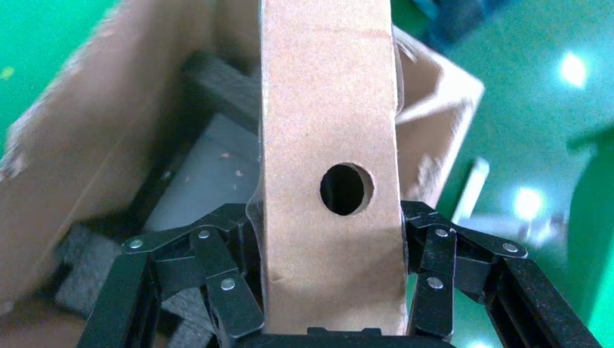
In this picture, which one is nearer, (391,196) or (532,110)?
(391,196)

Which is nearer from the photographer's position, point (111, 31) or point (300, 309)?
point (300, 309)

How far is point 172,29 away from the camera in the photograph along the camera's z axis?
0.345 meters

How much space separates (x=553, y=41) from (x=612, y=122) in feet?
0.696

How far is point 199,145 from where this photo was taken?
0.502 meters

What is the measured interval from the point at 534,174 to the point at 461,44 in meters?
0.289

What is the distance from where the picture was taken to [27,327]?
1.169ft

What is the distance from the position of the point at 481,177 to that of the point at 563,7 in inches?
15.36

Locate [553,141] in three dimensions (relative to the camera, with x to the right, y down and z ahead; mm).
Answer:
(488, -64, 646)

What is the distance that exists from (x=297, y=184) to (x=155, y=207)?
0.434 metres

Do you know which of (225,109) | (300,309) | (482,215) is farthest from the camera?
(482,215)

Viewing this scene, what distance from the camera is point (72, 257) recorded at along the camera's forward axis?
38.1 centimetres

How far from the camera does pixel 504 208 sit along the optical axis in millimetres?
620

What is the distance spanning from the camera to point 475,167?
0.609 metres

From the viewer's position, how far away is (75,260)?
1.255ft

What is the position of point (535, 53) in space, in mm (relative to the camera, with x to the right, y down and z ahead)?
(448, -236, 639)

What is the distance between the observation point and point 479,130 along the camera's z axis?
61.2cm
